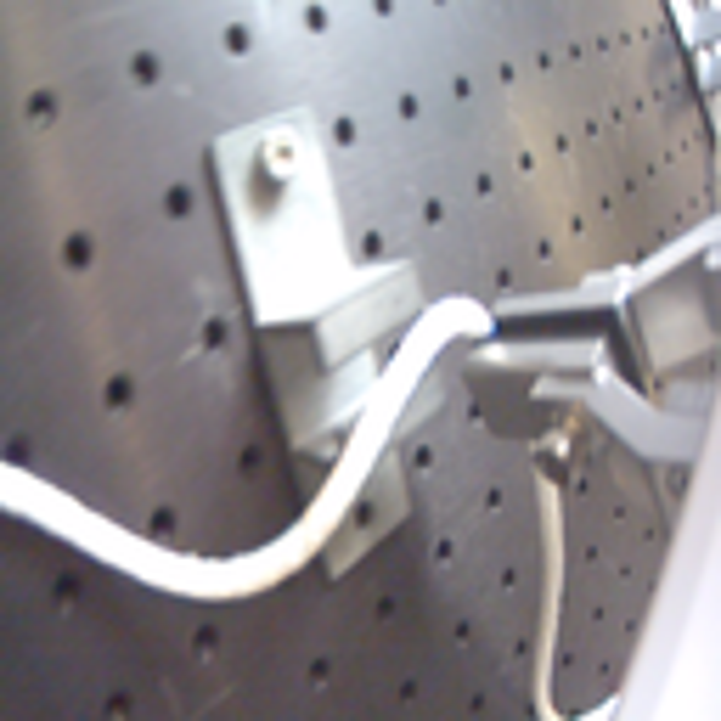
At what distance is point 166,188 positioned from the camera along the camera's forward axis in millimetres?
125

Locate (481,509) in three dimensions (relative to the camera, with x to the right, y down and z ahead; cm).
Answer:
(3.8, 3.5, 18.8)

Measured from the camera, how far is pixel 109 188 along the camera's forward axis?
4.63 inches

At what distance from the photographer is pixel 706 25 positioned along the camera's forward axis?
0.30 metres

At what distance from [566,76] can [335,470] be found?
165 millimetres

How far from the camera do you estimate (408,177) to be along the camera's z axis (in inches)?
6.59

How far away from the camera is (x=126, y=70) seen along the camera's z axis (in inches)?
4.67

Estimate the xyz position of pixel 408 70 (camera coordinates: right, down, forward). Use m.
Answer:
(0.013, -0.066, 0.167)

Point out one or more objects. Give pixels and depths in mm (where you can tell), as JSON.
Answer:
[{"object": "fixture", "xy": [306, 278], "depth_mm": 144}, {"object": "cable", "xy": [199, 566]}]

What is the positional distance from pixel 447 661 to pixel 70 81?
164mm

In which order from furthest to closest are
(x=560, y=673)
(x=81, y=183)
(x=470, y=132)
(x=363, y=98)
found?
1. (x=560, y=673)
2. (x=470, y=132)
3. (x=363, y=98)
4. (x=81, y=183)

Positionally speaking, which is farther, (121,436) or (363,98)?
(363,98)

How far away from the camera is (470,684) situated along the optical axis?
188mm

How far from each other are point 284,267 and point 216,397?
0.03 meters

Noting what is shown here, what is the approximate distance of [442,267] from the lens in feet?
0.58

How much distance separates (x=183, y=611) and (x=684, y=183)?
29.4 cm

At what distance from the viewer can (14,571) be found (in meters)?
0.11

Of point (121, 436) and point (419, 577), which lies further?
point (419, 577)
